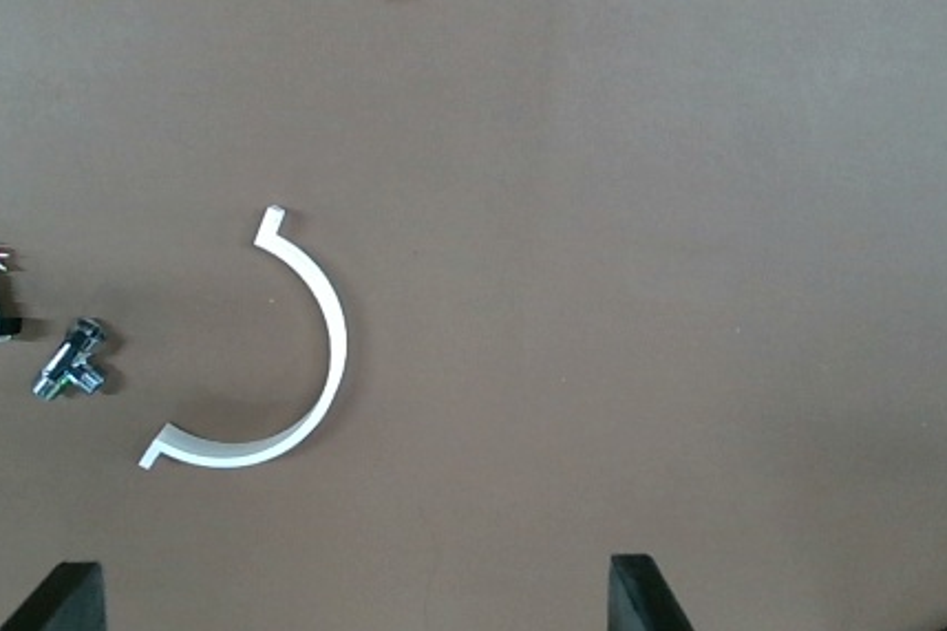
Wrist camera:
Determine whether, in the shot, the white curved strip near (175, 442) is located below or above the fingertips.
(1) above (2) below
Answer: 1
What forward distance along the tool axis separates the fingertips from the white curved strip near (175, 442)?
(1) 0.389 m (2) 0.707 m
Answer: 1
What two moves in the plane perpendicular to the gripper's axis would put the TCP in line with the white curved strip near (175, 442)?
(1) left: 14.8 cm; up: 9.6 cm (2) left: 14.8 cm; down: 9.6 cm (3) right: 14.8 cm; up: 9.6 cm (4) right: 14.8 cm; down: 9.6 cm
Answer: 2
